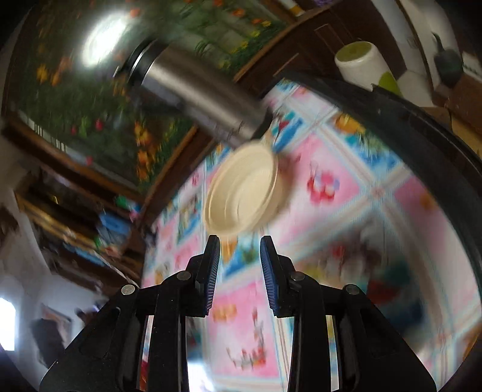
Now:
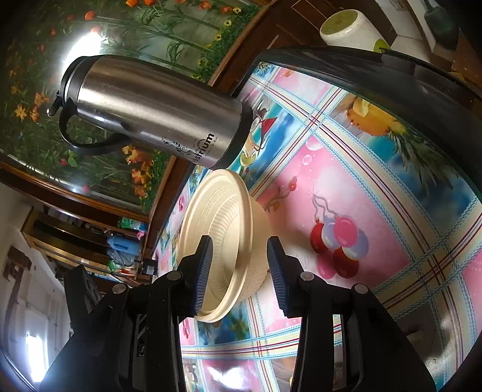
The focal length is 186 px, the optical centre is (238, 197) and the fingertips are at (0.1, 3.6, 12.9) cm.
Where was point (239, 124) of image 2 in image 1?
[263, 121]
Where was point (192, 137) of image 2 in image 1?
[229, 122]
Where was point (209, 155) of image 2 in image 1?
[237, 138]
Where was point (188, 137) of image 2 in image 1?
[226, 121]
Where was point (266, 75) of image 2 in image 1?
[287, 89]
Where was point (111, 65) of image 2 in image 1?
[178, 54]
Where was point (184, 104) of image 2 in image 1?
[226, 97]
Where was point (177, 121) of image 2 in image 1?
[221, 108]
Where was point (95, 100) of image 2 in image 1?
[161, 78]
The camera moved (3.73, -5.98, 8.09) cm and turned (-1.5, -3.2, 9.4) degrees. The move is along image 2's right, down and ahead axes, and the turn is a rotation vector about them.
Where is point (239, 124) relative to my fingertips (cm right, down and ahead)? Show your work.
Match in image 1: (263, 121)
Lens distortion: too large to triangulate
Estimated depth ≈ 23.7 cm
Right of the camera ≈ 0.1 cm
Down from the camera ≈ -9.7 cm
From the fingertips = (right, down, depth) − fingertips = (0.1, -9.7, 23.7) − (0.1, 3.6, 12.9) = (0.0, -13.3, 10.8) cm
Between the fingers? no
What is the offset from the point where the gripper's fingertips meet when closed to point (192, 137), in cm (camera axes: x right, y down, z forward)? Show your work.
Match in image 1: (229, 122)
Lens distortion: small
Without the rotation = (229, 122) rotated by (1.5, 3.2, -9.4) degrees = (227, 118)
Shift in x = 227 − 192 = 35 px
Pixels from centre = 227 − 238 = -11 px
Depth = (focal length × move right − pixels from centre × move ahead) / shift = (186 × 3.73 − (-11) × 8.09) / 35 = (693.78 − (-88.99)) / 35 = 782.77 / 35 = 22.4 cm
Right of the camera ≈ -6.0 cm
Down from the camera ≈ -7.7 cm
From the fingertips = (right, down, depth) − fingertips = (-6.0, -7.7, 22.4) − (0.1, 3.6, 12.9) = (-6.1, -11.3, 9.5) cm
Between the fingers? no
